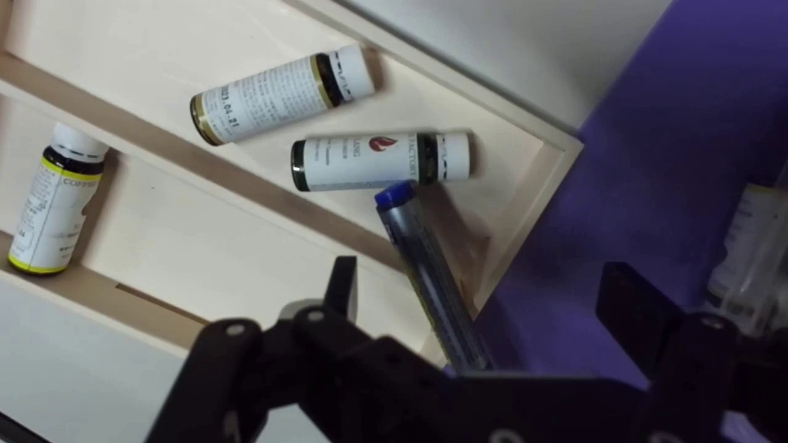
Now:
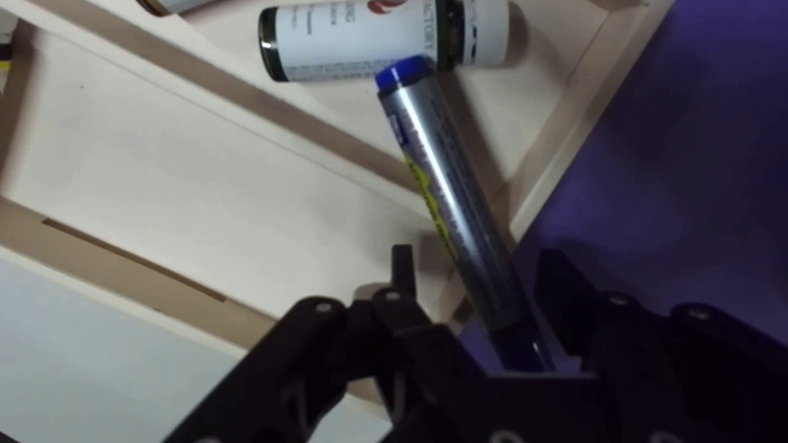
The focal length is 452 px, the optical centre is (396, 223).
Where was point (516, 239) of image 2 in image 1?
[478, 308]
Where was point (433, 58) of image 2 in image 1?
[416, 180]
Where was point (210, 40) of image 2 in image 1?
[252, 157]
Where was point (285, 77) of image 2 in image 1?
[308, 189]
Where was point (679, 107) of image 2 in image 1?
[601, 206]
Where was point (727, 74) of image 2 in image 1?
[634, 183]
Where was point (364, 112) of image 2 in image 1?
[367, 209]
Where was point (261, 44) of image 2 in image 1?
[292, 167]
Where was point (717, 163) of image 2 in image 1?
[632, 246]
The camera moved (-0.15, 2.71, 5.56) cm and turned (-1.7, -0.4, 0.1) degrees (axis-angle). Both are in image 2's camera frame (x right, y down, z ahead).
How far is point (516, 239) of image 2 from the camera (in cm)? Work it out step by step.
In image 1: (478, 308)
Lens distortion: small
Corrected for the turn = (478, 308) rotated by (1.7, 0.4, -0.1) degrees = (481, 294)
Disparity in y = 294 - 239 = 55 px
Pixels from centre = 294 - 223 = 71 px
Depth = (focal length × move down - pixels from centre × move ahead) / disparity = (452 × 2.71 - 71 × 5.56) / 55 = (1224.92 - 394.76) / 55 = 830.16 / 55 = 15.1 cm
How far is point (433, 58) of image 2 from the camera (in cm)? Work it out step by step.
In image 1: (416, 180)
Lens distortion: small
Corrected for the turn = (416, 180) rotated by (1.7, 0.4, -0.1) degrees = (419, 166)
Disparity in y = 166 - 58 = 108 px
Pixels from centre = 166 - 223 = -57 px
Depth = (focal length × move down - pixels from centre × move ahead) / disparity = (452 × 2.71 - (-57) × 5.56) / 108 = (1224.92 - (-316.92)) / 108 = 1541.84 / 108 = 14.3 cm
